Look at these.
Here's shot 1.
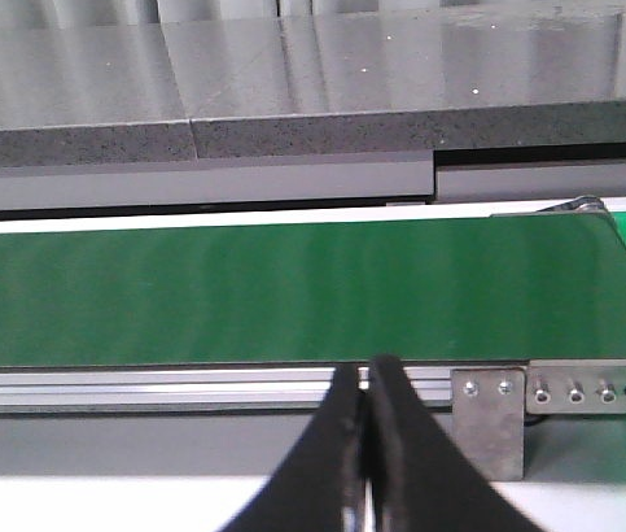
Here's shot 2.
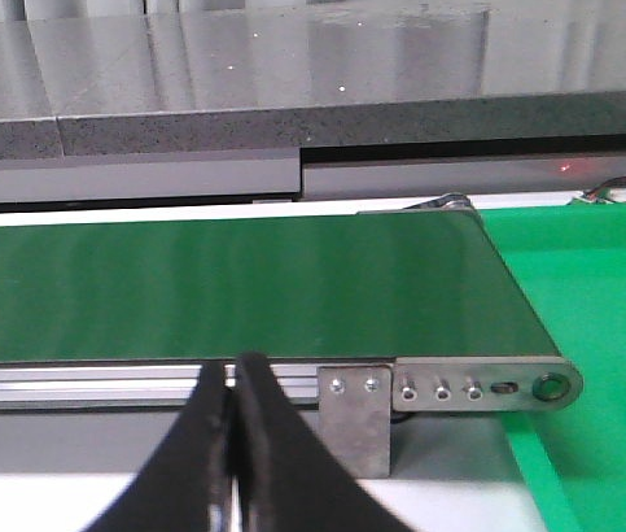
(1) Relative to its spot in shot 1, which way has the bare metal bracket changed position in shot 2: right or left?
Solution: left
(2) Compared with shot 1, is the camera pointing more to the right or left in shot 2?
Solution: right
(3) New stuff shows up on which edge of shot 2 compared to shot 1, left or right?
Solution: right
